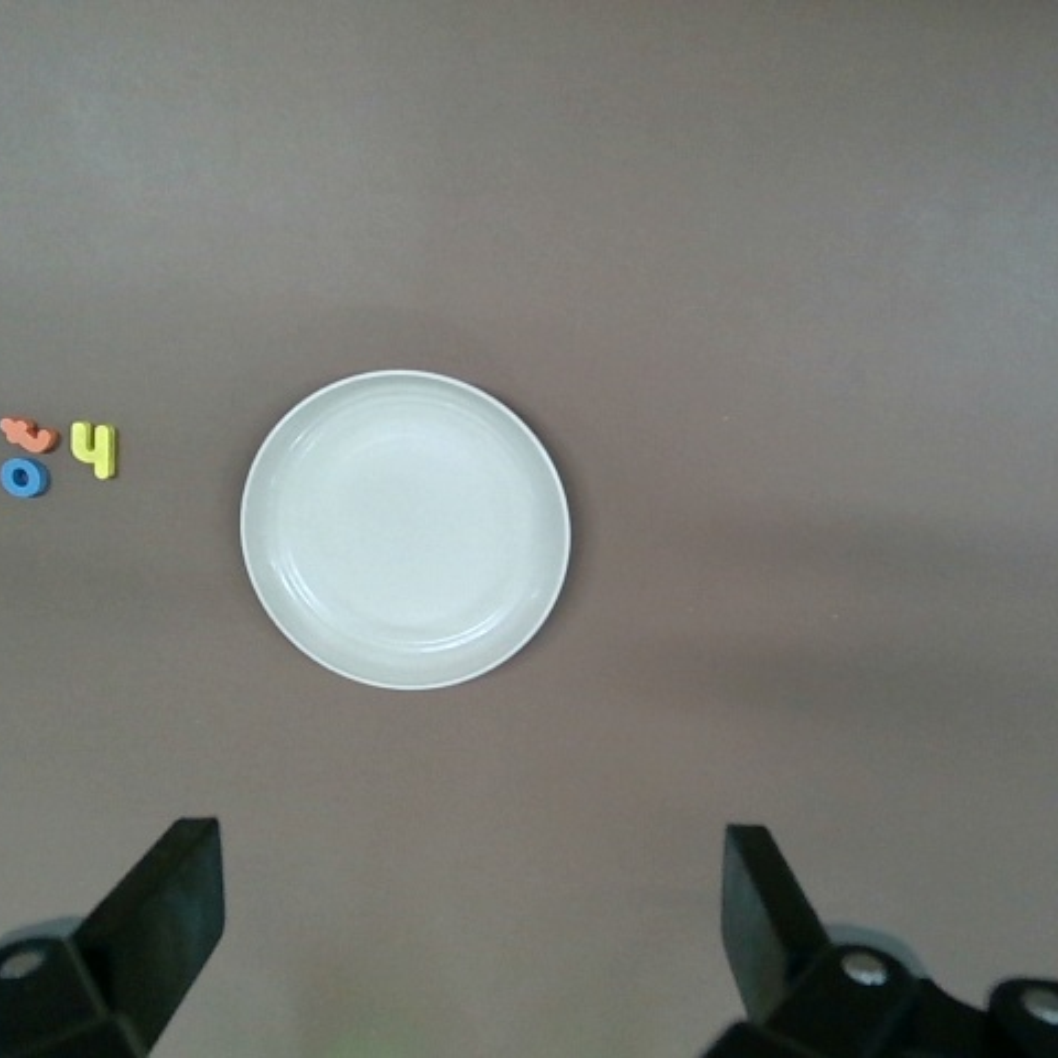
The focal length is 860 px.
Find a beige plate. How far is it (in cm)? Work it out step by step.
Position in the image: (406, 532)
Edge pixels: (243, 490), (568, 571)
Size in pixels = √((568 − 243)² + (571 − 490)²) = 335 px
Real size ≈ 20.1 cm
Distance = focal length × real size ÷ size in pixels = 860 × 20.1 ÷ 335 = 51.6 cm
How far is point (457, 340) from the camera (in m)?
0.51
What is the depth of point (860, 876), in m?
0.59
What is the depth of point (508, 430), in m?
0.50
